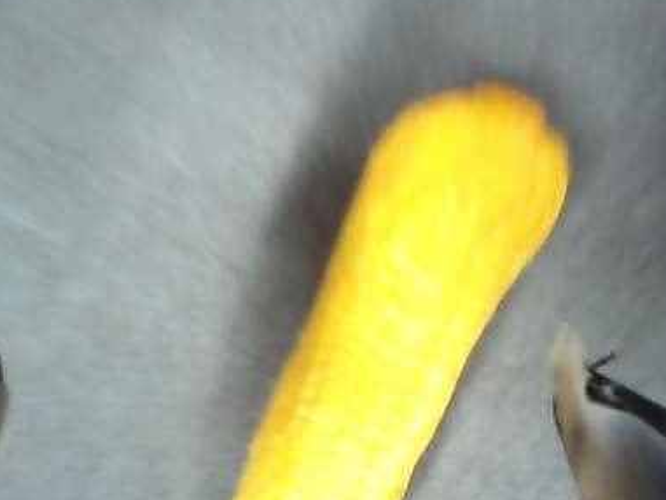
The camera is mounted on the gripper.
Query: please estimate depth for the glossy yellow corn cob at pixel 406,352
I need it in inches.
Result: Approximately 6.0 in.
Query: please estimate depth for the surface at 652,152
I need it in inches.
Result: Approximately 7.6 in.
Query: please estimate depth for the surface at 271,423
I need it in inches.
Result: Approximately 6.5 in.
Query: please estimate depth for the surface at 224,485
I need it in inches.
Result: Approximately 7.9 in.
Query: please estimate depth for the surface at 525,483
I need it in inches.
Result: Approximately 7.8 in.
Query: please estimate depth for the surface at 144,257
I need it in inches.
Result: Approximately 7.8 in.
